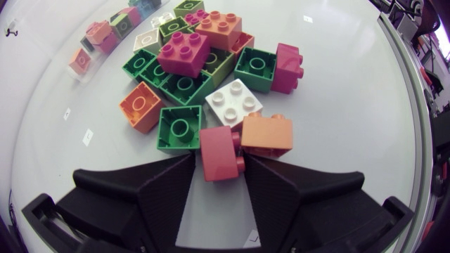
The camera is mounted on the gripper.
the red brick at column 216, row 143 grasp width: 0.02 metres.
